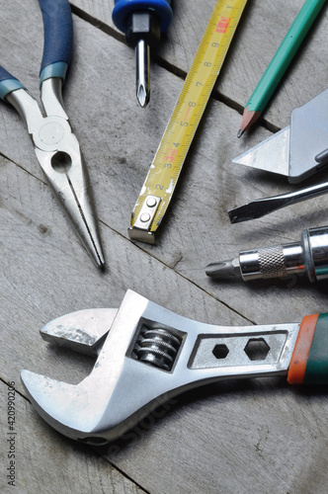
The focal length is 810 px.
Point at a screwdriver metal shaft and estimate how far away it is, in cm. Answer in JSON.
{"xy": [142, 72], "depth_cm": 36.7}
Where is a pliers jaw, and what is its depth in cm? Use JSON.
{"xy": [62, 161], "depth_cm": 36.8}
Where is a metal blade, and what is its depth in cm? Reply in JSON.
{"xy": [269, 154], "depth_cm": 35.6}
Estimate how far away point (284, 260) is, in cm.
32.8
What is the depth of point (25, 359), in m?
0.336
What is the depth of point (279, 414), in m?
0.323
